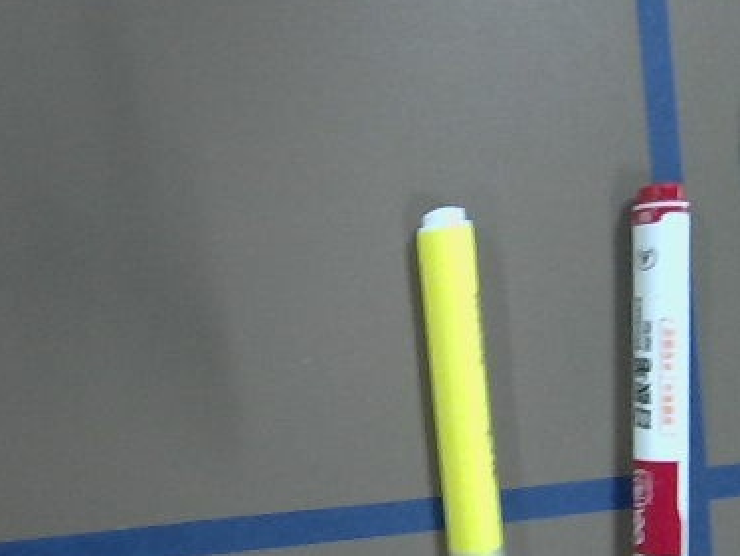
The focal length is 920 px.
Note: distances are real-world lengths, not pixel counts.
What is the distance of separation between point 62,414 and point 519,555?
0.465ft

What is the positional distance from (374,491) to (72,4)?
0.17 m

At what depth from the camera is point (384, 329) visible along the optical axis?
0.897 ft

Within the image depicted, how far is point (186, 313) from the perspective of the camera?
264mm

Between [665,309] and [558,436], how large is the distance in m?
0.05

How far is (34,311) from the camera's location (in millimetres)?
257

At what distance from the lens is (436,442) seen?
0.895 ft

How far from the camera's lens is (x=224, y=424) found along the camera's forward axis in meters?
0.26

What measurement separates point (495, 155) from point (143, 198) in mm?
106

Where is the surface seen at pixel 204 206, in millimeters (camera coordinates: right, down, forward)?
(-48, -21, 267)

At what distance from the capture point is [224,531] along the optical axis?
10.24 inches

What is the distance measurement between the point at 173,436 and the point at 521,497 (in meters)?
0.11

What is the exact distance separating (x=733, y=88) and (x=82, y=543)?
0.24 m

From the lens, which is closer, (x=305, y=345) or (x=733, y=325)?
(x=305, y=345)

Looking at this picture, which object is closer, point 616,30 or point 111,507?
point 111,507

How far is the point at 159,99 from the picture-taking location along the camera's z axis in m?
0.27

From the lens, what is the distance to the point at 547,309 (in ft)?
0.93

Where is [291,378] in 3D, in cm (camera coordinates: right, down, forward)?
(-2.3, 3.0, 26.8)

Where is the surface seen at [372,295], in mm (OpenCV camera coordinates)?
(1, 5, 274)

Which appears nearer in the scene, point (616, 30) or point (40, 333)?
point (40, 333)

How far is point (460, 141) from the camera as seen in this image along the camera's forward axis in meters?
0.28
